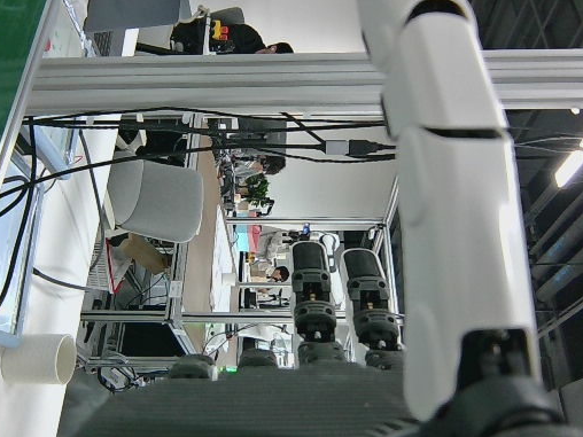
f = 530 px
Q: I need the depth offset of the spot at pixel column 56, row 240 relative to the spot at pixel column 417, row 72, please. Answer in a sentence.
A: Relative to the spot at pixel column 417, row 72, the spot at pixel column 56, row 240 is further back by 879 mm.
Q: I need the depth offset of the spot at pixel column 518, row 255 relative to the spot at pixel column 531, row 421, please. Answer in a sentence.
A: Relative to the spot at pixel column 531, row 421, the spot at pixel column 518, row 255 is further back by 63 mm.
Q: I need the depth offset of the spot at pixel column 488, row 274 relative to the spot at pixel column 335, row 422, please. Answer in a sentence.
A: Relative to the spot at pixel column 335, row 422, the spot at pixel column 488, row 274 is further back by 41 mm.
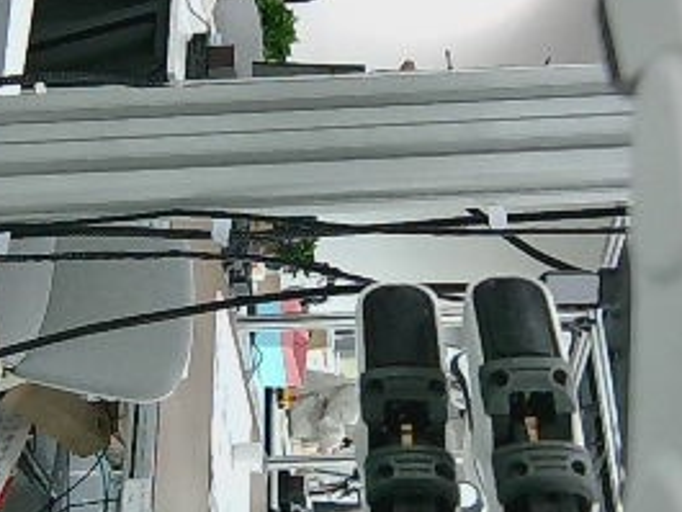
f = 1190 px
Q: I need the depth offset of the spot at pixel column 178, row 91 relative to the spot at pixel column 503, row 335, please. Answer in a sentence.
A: Relative to the spot at pixel column 503, row 335, the spot at pixel column 178, row 91 is further back by 257 mm.
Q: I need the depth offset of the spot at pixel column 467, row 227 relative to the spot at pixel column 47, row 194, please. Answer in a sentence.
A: Relative to the spot at pixel column 47, row 194, the spot at pixel column 467, row 227 is further back by 88 mm.
